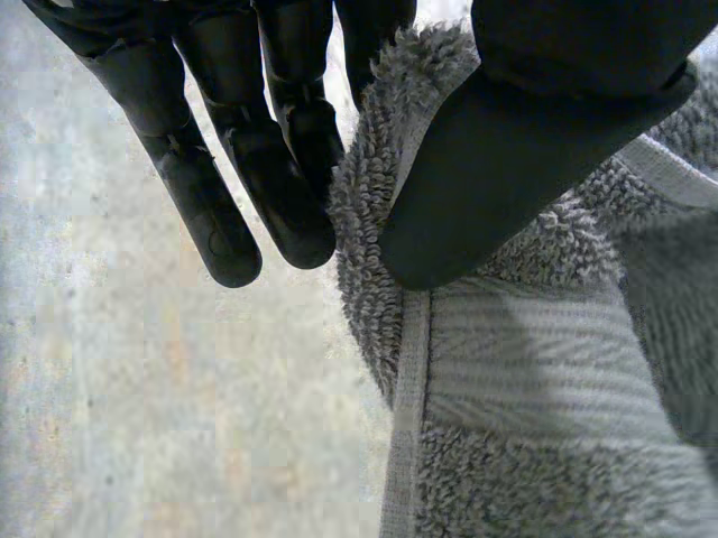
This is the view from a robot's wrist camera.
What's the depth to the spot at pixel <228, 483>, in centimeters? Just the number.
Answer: 50.6
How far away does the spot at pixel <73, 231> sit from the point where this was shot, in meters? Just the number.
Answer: 0.613
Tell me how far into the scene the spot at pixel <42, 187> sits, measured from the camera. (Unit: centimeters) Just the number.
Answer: 63.6
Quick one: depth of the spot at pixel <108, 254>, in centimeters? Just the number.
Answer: 60.3
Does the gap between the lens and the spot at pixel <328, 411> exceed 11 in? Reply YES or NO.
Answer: YES
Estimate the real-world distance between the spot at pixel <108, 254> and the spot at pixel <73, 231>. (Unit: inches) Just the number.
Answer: 2.6
